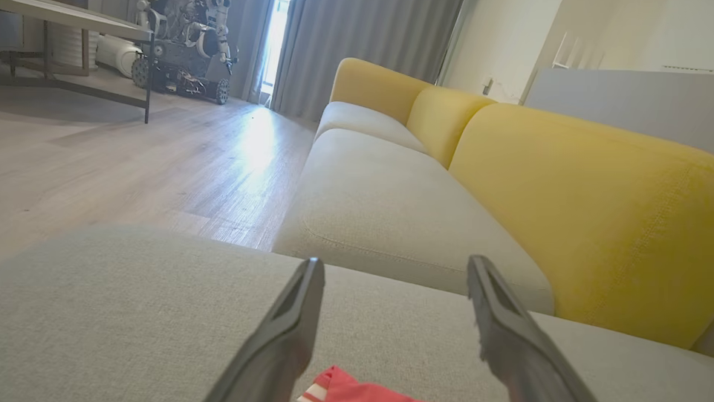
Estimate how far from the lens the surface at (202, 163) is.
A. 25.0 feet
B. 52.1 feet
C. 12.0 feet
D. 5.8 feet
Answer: D. 5.8 feet
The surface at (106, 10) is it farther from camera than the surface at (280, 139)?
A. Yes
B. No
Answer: A. Yes
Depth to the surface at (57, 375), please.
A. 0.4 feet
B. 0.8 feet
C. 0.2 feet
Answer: B. 0.8 feet
